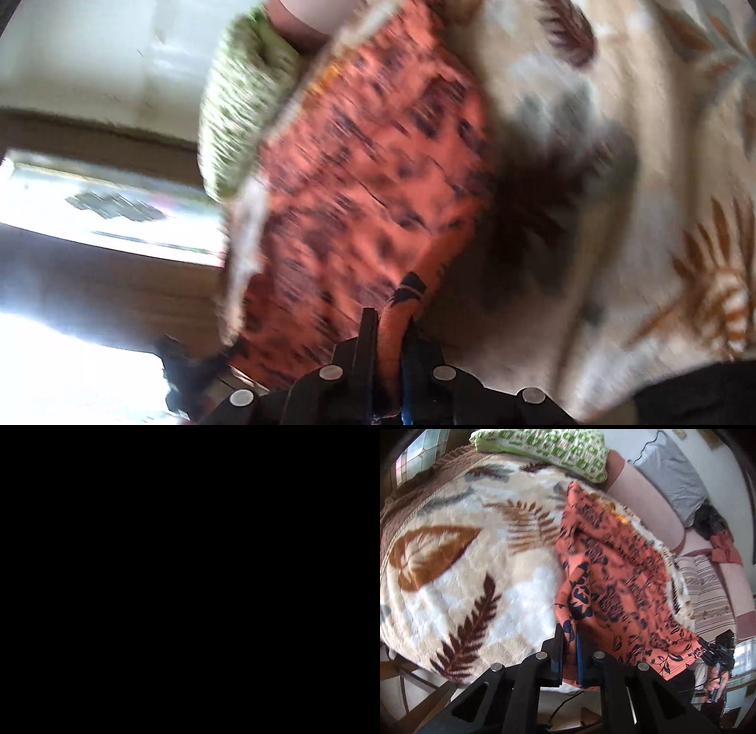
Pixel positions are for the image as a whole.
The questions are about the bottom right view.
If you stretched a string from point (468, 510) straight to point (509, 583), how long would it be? Roughly 6.4 in.
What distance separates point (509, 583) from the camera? Roughly 7.2 in.
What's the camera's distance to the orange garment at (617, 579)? Roughly 10.8 in.
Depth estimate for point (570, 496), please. Roughly 12.1 in.
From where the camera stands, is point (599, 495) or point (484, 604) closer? Point (484, 604).
